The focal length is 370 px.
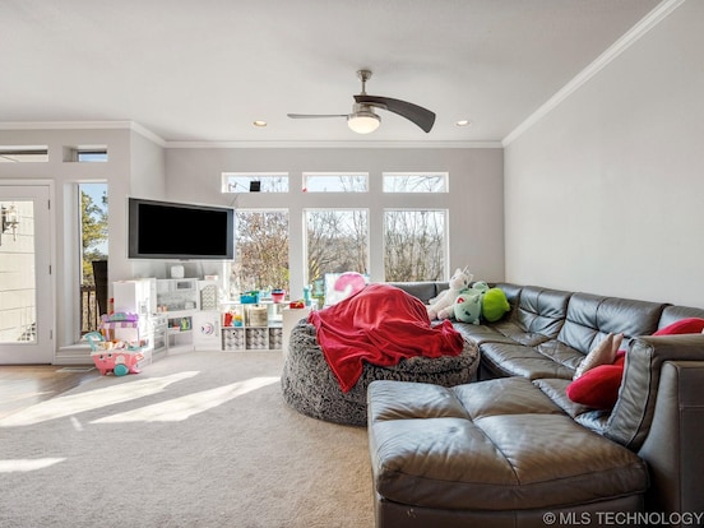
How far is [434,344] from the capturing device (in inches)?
102

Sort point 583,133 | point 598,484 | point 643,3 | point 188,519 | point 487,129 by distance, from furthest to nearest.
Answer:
1. point 487,129
2. point 583,133
3. point 643,3
4. point 188,519
5. point 598,484

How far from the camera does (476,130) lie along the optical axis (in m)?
4.60

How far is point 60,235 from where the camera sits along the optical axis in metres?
4.40

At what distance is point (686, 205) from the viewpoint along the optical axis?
7.05 feet

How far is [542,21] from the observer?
2378 mm

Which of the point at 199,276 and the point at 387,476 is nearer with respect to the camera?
the point at 387,476

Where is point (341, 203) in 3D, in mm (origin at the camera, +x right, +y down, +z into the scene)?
(-141, -830, 5113)

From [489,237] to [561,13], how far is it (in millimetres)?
3119

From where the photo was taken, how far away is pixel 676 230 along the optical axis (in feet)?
7.30

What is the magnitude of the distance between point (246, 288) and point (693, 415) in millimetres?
4867

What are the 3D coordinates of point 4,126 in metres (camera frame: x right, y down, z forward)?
(-3.92, -1.55, 4.41)

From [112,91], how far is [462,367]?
388 cm

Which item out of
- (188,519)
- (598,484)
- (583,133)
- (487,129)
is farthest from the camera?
(487,129)

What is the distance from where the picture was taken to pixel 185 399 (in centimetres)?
316

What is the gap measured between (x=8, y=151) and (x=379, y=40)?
4664 mm

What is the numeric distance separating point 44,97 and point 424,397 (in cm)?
438

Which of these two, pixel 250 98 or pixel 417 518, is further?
pixel 250 98

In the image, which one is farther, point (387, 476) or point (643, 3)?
point (643, 3)

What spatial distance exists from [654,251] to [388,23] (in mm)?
2320

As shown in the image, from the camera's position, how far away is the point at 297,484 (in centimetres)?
193

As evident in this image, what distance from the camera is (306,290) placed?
16.1ft

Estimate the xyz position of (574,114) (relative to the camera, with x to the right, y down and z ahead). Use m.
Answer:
(2.04, -1.37, 3.32)
